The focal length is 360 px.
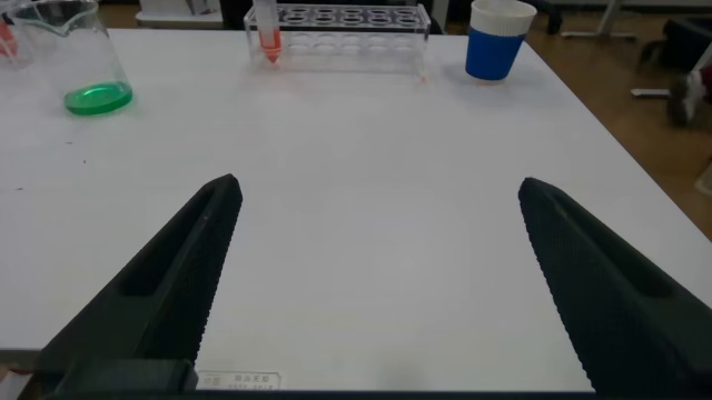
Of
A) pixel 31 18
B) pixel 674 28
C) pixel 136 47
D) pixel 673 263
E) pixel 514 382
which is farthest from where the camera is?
pixel 674 28

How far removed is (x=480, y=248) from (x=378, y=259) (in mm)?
82

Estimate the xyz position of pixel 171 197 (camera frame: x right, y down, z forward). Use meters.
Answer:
(-0.163, -0.006, 0.324)

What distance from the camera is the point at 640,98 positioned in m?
1.98

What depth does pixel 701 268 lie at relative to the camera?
0.28 metres

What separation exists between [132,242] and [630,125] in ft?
7.20

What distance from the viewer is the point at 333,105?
0.44 m

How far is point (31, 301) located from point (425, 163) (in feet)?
1.10

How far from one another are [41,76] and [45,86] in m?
0.04

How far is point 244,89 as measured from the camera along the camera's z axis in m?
0.47

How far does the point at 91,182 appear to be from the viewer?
1.100 ft

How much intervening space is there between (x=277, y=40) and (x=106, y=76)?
208 mm

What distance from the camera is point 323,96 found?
460 mm

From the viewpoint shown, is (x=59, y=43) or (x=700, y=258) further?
(x=59, y=43)

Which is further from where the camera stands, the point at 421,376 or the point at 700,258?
the point at 700,258

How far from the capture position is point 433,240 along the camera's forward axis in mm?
293

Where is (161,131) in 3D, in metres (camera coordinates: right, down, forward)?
(-0.212, -0.080, 0.398)

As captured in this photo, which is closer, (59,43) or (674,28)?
(59,43)

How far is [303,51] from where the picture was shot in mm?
484

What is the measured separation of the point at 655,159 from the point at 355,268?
6.171 ft

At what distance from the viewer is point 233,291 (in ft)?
0.84

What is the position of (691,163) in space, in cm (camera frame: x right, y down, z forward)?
(147.6, -17.5, 156.0)

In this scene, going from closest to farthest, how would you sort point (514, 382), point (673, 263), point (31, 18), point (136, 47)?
point (514, 382), point (673, 263), point (31, 18), point (136, 47)
